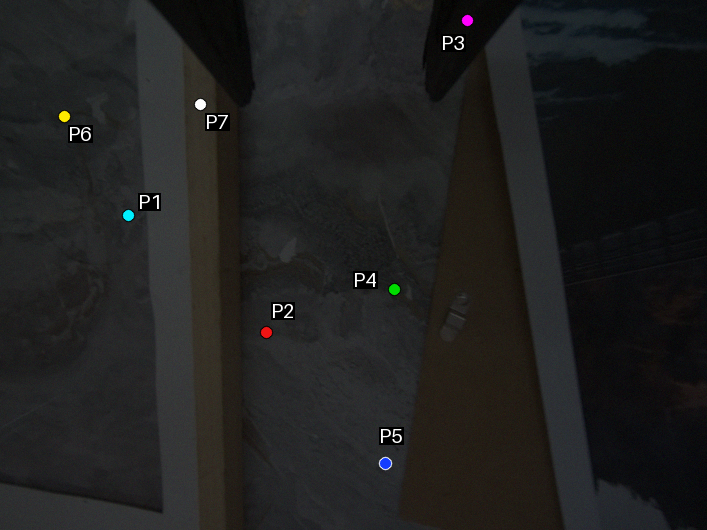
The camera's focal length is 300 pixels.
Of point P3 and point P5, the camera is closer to point P3.
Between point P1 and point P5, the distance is 18.2cm.
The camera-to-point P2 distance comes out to 15.4cm.
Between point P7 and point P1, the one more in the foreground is point P7.
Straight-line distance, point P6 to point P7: 8.9cm.
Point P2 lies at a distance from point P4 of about 6.9cm.
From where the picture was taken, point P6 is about 14.4cm away.
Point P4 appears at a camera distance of 14.6cm.
